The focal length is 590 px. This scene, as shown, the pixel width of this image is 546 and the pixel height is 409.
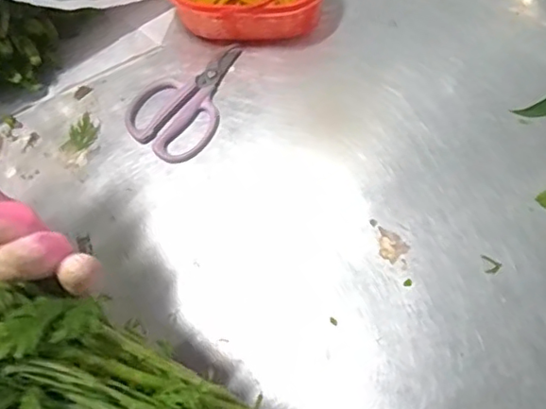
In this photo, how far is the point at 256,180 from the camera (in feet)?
2.170

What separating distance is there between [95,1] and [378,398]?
1.643ft

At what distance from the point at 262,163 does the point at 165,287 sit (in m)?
0.168

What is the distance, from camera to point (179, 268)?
25.14 inches

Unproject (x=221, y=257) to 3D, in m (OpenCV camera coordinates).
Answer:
(-0.055, 0.056, 0.644)

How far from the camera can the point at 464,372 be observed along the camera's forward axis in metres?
0.597

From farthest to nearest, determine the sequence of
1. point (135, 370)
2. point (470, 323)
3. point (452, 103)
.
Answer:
1. point (452, 103)
2. point (470, 323)
3. point (135, 370)

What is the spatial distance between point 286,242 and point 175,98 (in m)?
0.206

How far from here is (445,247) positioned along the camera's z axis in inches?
24.69

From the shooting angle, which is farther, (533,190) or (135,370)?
(533,190)

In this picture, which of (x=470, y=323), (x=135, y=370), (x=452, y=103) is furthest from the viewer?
(x=452, y=103)

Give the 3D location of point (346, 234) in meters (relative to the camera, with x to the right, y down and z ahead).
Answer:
(0.079, 0.032, 0.643)

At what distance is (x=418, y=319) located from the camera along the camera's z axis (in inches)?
24.07

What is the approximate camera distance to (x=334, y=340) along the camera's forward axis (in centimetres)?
60.6

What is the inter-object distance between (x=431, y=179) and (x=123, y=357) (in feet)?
1.403

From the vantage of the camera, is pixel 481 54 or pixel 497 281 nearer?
pixel 497 281

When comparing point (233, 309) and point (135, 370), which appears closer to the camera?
point (135, 370)

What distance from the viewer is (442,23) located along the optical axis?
0.684 meters

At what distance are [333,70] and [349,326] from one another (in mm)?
288

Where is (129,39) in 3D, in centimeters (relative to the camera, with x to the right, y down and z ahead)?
(-17.0, -19.7, 69.8)

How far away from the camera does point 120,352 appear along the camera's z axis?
320mm

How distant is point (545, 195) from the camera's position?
2.079ft

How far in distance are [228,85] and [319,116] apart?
0.113 metres
